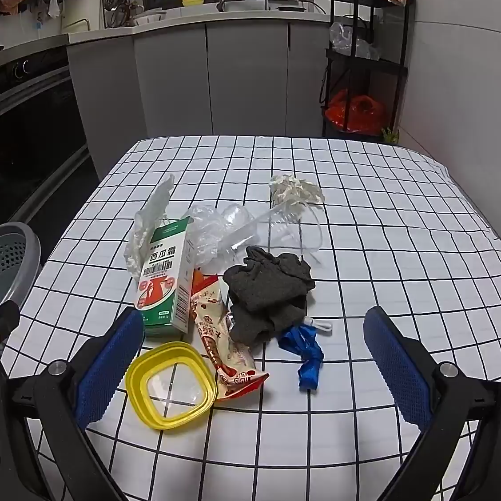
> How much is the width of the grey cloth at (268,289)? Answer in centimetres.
7.7 cm
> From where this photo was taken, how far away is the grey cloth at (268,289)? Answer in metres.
0.223 m
